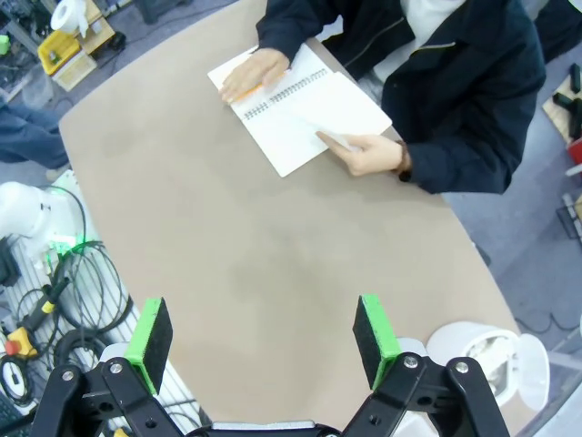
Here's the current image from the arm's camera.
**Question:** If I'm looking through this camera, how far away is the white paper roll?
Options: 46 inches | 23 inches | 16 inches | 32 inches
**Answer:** 46 inches

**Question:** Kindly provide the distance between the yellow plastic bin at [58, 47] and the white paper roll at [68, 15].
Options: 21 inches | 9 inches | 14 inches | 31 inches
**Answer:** 21 inches

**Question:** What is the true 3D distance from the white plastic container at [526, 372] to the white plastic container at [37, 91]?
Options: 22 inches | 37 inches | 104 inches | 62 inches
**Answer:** 104 inches

